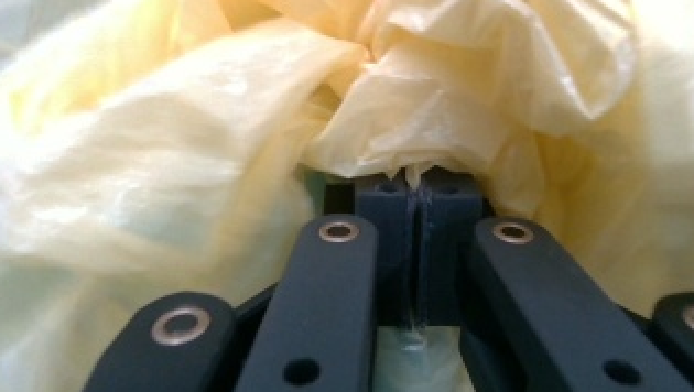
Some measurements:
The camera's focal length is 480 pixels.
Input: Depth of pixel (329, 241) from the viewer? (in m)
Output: 0.079 meters
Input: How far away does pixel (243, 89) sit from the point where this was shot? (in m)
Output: 0.097 meters
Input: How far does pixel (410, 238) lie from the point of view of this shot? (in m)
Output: 0.090 meters
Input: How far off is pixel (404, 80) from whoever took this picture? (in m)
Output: 0.091 meters
